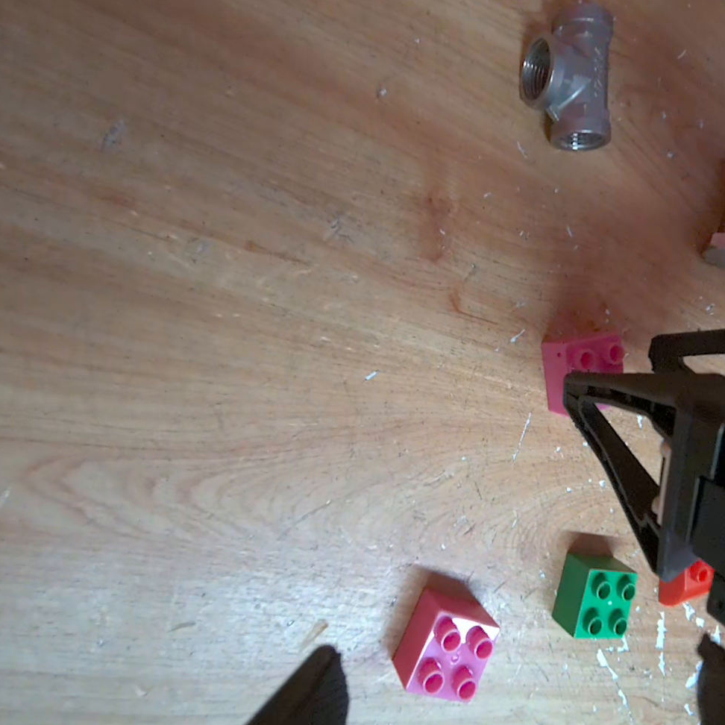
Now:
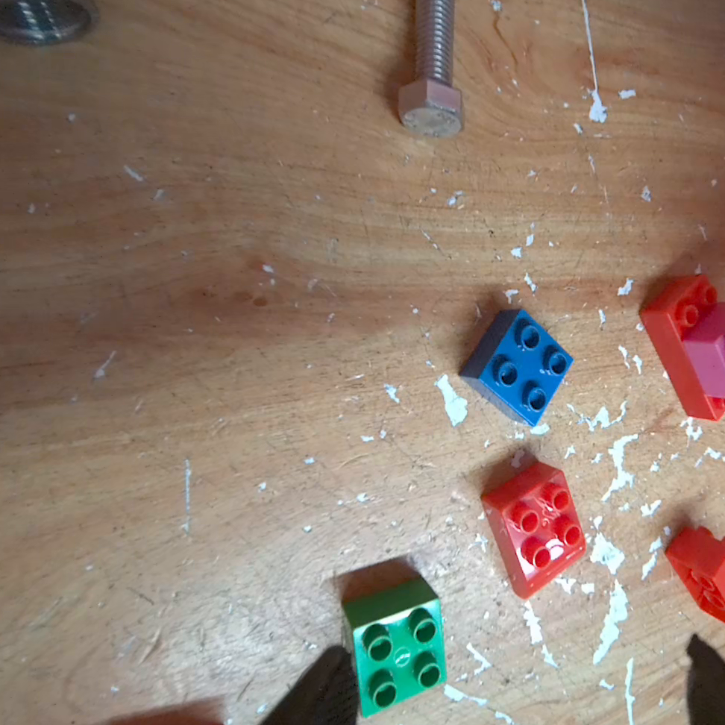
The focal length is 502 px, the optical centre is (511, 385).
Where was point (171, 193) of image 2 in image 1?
[581, 249]
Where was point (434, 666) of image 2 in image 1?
[623, 621]
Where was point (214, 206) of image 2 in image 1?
[597, 264]
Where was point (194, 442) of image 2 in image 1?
[537, 403]
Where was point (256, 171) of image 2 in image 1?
[622, 252]
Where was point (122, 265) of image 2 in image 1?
[545, 281]
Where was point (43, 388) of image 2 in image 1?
[487, 337]
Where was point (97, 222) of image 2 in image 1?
[544, 252]
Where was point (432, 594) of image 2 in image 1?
[631, 570]
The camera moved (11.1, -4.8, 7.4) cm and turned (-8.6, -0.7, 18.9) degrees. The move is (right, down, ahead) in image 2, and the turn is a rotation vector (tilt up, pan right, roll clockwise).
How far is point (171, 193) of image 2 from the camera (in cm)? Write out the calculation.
Same point in image 1: (581, 249)
Lens distortion: small, but non-square pixels can throw off triangulation
Depth by eye ≈ 15.1 cm
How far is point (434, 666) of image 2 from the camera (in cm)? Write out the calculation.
Same point in image 1: (623, 621)
Lens distortion: small, but non-square pixels can throw off triangulation
Depth by eye ≈ 18.2 cm
